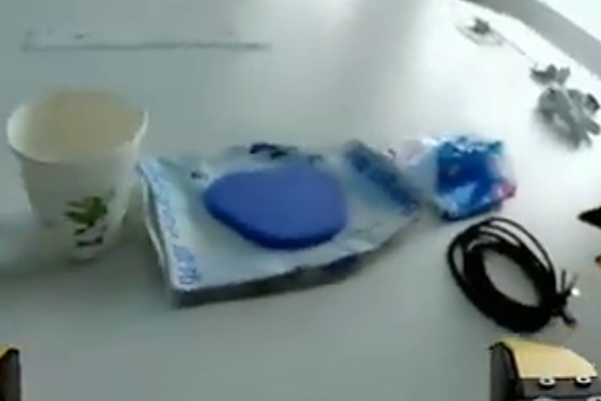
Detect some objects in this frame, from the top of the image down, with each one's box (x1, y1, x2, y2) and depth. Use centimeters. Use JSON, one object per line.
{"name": "white paper cup", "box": [6, 90, 147, 260], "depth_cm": 24.7}
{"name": "blue white plastic packet", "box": [392, 135, 517, 221], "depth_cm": 38.3}
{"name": "blue white plastic packet", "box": [141, 141, 421, 305], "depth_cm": 25.2}
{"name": "blue oval object", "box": [202, 164, 348, 250], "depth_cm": 30.5}
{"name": "black coiled cable", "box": [448, 217, 576, 333], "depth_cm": 30.7}

